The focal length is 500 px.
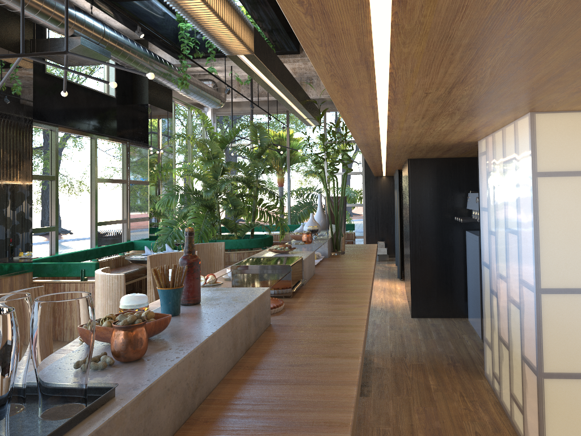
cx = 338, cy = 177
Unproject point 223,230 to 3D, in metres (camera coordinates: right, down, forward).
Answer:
(-2.88, 1.33, 12.66)

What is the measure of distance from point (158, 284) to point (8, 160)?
5.09 metres

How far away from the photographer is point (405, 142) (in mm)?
4420

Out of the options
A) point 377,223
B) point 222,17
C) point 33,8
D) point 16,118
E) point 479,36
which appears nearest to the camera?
point 479,36

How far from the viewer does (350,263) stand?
3.89 metres

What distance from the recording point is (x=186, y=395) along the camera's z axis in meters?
1.21

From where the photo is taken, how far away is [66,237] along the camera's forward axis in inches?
287

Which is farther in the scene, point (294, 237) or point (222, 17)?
point (294, 237)

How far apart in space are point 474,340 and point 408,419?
81.5 inches

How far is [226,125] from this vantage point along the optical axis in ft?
43.4

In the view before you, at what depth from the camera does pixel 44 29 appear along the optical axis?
669 centimetres

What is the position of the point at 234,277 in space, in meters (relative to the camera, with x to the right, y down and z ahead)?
(-0.49, 0.47, 2.38)

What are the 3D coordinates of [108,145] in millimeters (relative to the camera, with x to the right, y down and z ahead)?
(-3872, -548, 8460)

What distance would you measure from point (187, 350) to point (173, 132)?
1036 cm

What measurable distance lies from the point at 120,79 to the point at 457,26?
843 cm

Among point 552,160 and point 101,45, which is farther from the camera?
point 101,45

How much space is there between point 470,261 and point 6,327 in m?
5.61

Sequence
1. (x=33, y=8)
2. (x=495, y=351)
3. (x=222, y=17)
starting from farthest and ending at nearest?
(x=33, y=8), (x=495, y=351), (x=222, y=17)

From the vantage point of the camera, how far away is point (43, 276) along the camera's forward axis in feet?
19.5

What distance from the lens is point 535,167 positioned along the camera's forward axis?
2.83 m

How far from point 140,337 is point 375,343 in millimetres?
4456

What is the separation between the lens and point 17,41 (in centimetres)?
580

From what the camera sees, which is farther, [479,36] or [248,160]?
[248,160]
